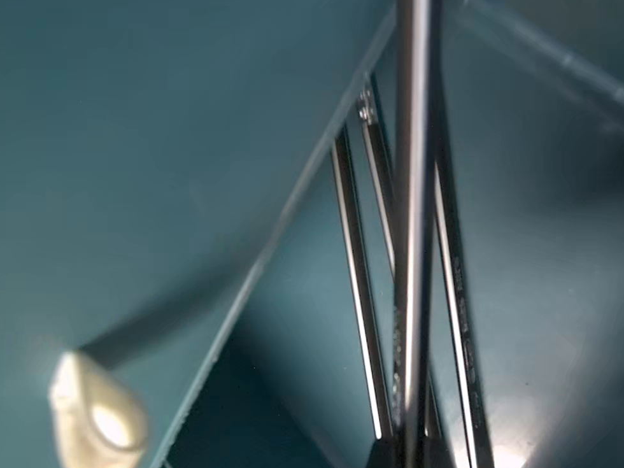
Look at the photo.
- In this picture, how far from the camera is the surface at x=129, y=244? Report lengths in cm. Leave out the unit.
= 7.5
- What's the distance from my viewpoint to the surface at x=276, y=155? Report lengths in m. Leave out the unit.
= 0.082
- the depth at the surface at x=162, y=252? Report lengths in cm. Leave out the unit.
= 8.1
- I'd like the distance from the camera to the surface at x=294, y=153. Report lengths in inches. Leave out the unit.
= 3.3
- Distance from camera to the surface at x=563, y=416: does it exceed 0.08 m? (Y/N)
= Y
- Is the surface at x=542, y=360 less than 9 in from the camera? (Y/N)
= Y
